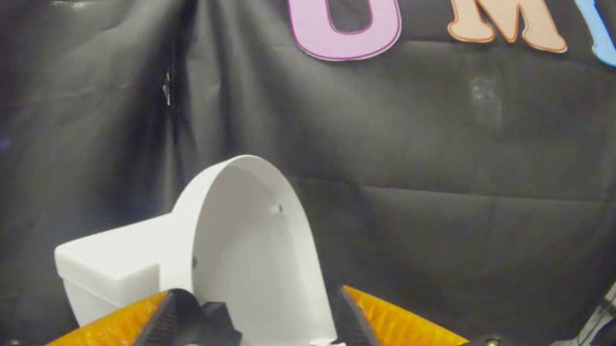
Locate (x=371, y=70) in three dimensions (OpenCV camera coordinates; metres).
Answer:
(0.162, -0.287, 0.699)

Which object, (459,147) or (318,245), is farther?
(318,245)

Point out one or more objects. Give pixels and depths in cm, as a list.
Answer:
- white tank (111, 266): 19.6 cm

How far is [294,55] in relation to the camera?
0.759 m

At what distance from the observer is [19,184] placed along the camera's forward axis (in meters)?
0.328

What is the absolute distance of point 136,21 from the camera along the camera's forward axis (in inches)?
20.57

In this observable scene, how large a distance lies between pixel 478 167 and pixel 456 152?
0.066 meters

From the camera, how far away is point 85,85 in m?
0.429

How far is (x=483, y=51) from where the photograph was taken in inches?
23.51

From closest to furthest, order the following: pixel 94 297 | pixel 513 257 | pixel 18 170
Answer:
pixel 94 297
pixel 18 170
pixel 513 257

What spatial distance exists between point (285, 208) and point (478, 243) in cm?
46.9

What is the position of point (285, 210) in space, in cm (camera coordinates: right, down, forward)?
(-3.5, 6.9, 49.0)

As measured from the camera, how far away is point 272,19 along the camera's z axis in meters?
0.768

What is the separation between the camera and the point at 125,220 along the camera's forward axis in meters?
0.505

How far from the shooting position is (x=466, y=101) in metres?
0.625

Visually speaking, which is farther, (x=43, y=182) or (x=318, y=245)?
(x=318, y=245)

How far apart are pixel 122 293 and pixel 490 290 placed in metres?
0.759

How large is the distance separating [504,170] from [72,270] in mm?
780
